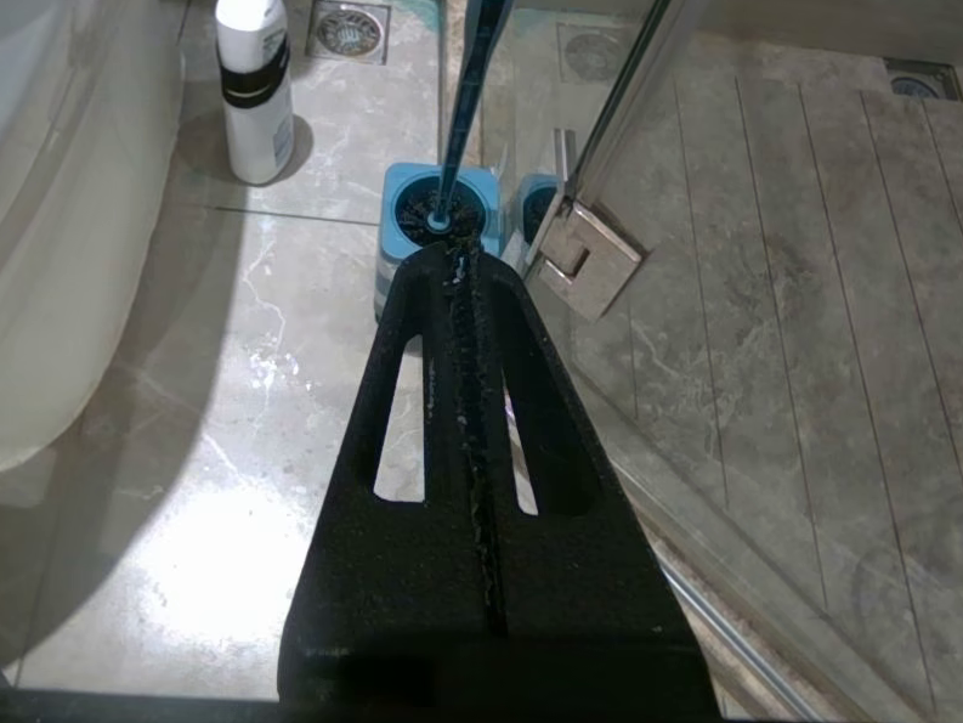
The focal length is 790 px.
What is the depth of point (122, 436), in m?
0.746
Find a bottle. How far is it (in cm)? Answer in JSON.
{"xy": [253, 12], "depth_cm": 68.8}
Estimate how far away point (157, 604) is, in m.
0.686
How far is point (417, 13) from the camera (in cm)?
102.5
